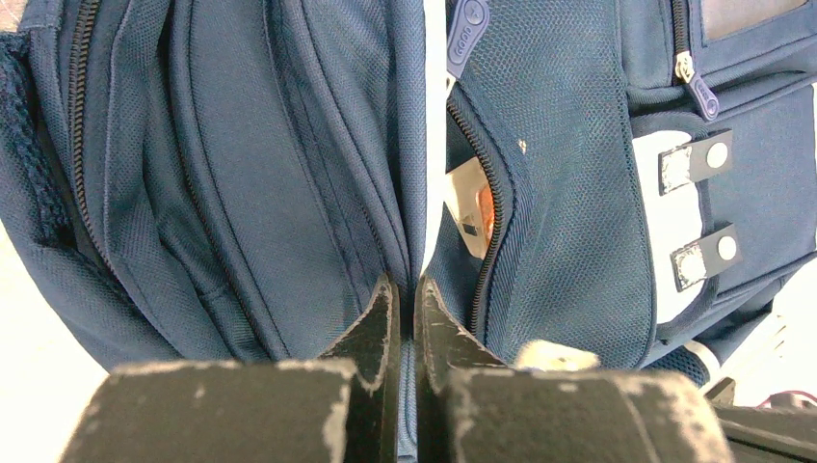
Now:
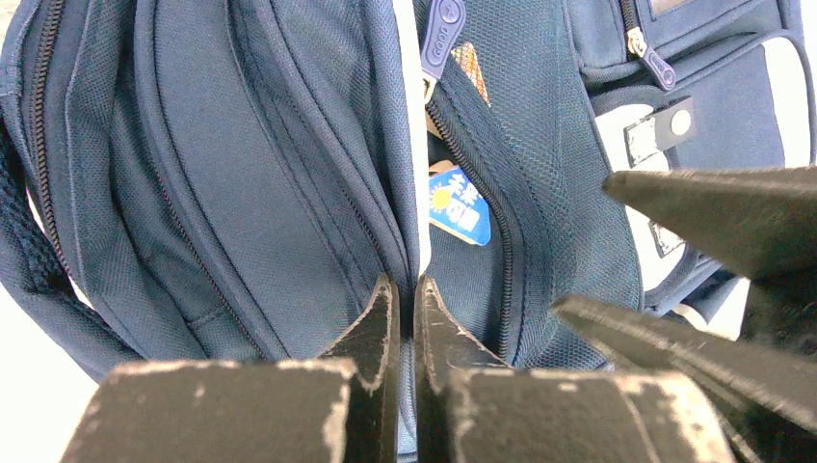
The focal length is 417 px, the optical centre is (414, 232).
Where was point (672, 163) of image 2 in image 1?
[702, 196]
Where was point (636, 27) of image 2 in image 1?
[686, 51]
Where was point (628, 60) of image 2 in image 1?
[673, 84]
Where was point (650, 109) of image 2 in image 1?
[688, 137]
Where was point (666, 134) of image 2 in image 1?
[700, 165]
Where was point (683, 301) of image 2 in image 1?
[696, 338]
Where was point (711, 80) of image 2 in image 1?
[754, 115]
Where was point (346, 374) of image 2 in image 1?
on the gripper
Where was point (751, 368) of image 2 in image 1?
out of view
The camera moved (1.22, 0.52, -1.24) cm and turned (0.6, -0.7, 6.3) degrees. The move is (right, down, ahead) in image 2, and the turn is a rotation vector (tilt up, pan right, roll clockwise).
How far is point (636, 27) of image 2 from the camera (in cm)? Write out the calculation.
In image 1: (686, 51)
Lens distortion: small
With the camera's turn undone = (686, 51) rotated by (-0.6, 0.7, -6.3) degrees = (671, 26)
Disparity in x = 671 - 636 = 35 px
Pixels from centre = 671 - 414 = 257 px
Depth = (focal length × move right - pixels from centre × move ahead) / disparity = (417 × 1.22 - 257 × (-1.24)) / 35 = (508.74 - (-318.68)) / 35 = 827.42 / 35 = 23.6 cm
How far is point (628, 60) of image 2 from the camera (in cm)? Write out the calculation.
In image 1: (673, 84)
Lens distortion: small
With the camera's turn undone = (673, 84) rotated by (-0.6, 0.7, -6.3) degrees = (661, 60)
Disparity in x = 661 - 628 = 33 px
Pixels from centre = 661 - 414 = 247 px
Depth = (focal length × move right - pixels from centre × move ahead) / disparity = (417 × 1.22 - 247 × (-1.24)) / 33 = (508.74 - (-306.28)) / 33 = 815.02 / 33 = 24.7 cm
